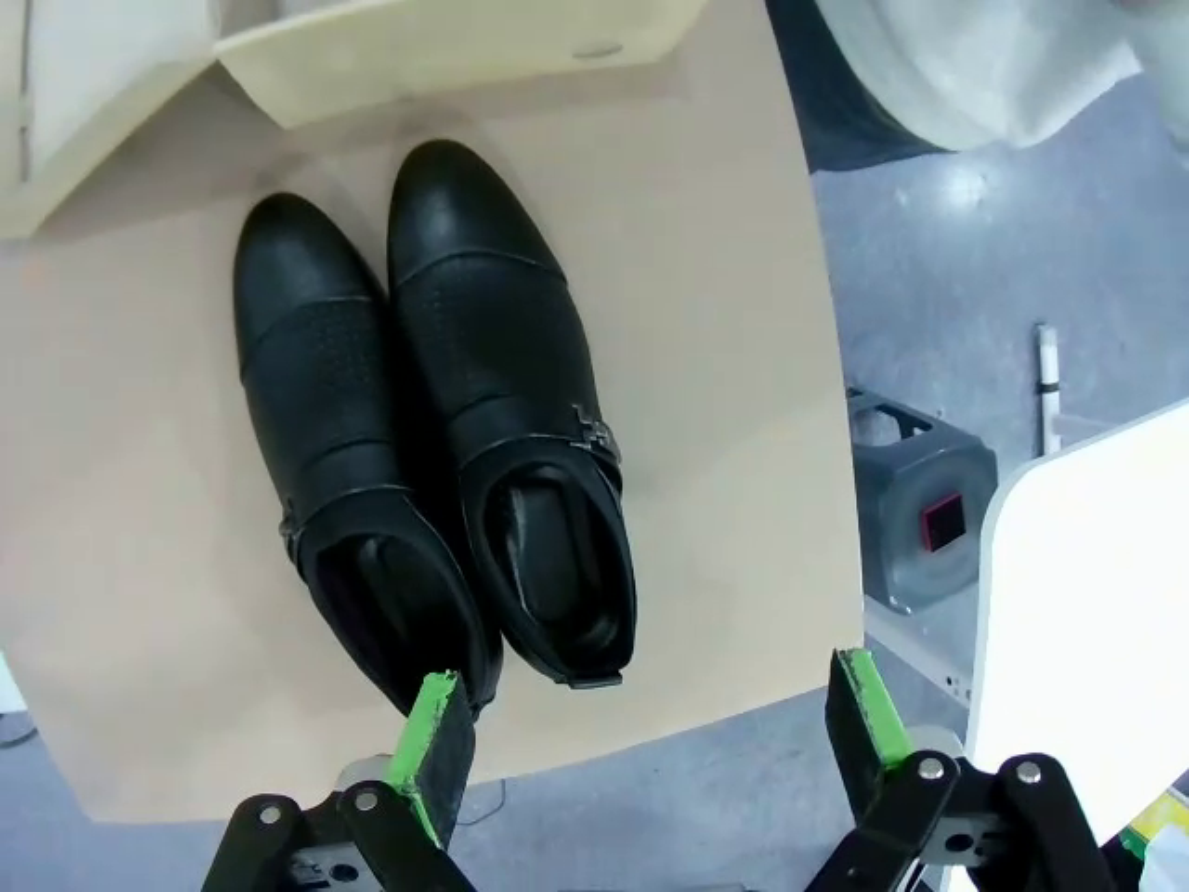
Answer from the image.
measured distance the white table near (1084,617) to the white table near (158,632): 27.5 in
